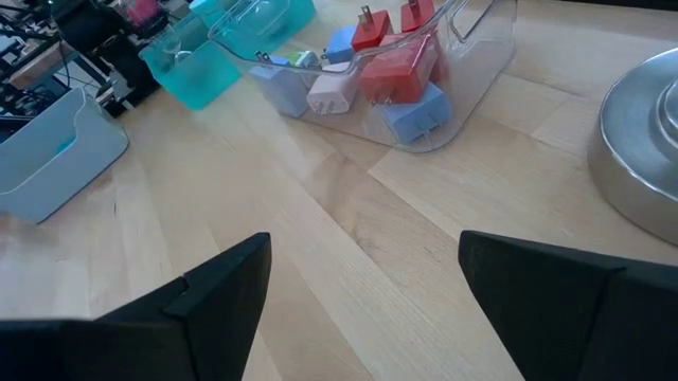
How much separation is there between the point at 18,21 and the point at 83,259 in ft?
9.585

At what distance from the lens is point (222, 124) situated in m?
0.446

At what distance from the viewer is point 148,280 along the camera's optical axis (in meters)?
0.325

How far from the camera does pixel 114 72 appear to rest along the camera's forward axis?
67.4 centimetres

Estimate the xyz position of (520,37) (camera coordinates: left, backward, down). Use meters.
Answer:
(-0.165, -0.306, -0.135)

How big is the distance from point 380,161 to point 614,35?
0.204 m

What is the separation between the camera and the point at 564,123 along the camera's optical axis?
9.39 inches

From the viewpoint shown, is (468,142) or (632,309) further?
(468,142)

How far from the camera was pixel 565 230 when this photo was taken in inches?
7.78

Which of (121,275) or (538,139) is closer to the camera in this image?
(538,139)

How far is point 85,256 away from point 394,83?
0.399m

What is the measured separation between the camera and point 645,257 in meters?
0.174

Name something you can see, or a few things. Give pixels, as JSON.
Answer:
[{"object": "clear tray", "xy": [465, 64]}]

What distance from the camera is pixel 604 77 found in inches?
9.67

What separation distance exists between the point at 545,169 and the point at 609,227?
51 mm

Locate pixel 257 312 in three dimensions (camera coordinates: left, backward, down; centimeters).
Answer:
(2.2, -9.3, 3.4)

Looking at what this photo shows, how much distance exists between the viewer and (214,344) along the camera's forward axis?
0.068 m

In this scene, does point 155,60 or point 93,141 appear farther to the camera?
point 155,60
